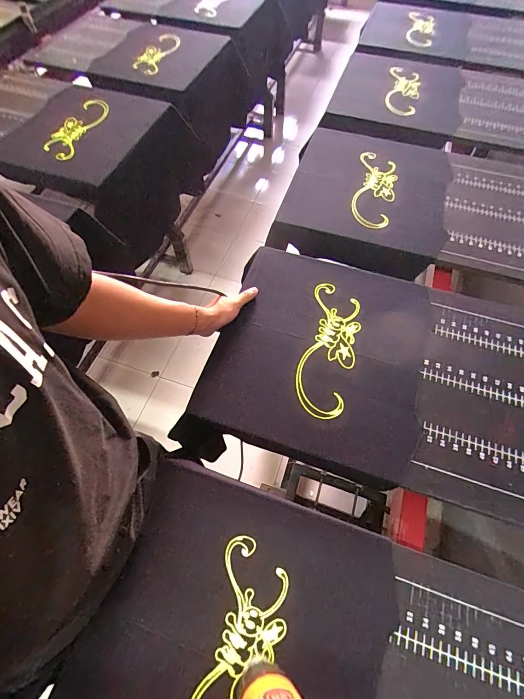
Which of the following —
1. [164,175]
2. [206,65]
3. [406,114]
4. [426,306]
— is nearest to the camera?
[426,306]

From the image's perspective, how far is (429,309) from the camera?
697 mm

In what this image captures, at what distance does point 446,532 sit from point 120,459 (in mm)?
474

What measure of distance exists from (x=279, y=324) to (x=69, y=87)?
1.313 m

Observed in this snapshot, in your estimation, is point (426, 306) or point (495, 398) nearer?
point (495, 398)

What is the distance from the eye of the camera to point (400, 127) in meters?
1.095

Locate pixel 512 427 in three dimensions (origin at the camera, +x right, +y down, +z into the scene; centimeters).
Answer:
(40.5, 12.6, 56.8)

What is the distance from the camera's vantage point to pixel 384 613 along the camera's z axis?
45.0 centimetres

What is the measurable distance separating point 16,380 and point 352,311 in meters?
0.580

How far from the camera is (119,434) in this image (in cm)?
43.8

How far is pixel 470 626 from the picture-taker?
0.447 m

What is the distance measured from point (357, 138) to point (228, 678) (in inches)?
46.70

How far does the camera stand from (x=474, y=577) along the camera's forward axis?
1.542ft

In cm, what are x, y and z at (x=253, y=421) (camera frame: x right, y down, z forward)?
(-1.5, 12.0, 58.6)

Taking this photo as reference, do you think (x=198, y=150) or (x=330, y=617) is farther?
(x=198, y=150)

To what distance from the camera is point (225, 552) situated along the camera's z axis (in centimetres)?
48.4

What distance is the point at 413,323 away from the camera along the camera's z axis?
67.9cm

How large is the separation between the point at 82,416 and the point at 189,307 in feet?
0.987

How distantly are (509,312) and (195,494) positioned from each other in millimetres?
685

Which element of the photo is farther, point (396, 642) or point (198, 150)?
point (198, 150)

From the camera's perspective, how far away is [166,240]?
173.3 cm

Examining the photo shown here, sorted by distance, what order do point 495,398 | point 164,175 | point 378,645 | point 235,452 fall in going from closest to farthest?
1. point 378,645
2. point 495,398
3. point 235,452
4. point 164,175

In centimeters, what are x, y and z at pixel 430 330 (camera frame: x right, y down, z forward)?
(32.1, -3.6, 66.9)
